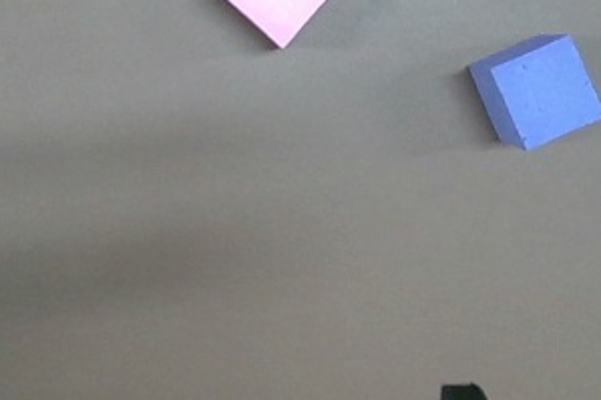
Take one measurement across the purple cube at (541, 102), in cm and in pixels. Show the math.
Physical span ≈ 6.7 cm
Endpoints: (517, 45), (557, 138)
Apparent span = sqrt((557 - 517)^2 + (138 - 45)^2) = 101 px
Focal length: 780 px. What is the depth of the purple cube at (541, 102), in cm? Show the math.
Distance = focal length * physical span / apparent span = 780 * 6.7 / 101 = 51.7 cm
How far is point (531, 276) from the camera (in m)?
0.59
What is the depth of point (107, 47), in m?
0.57
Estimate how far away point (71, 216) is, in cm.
58.6
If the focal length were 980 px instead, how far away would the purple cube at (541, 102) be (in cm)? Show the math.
Distance = focal length * physical span / apparent span = 980 * 6.7 / 101 = 65.0 cm
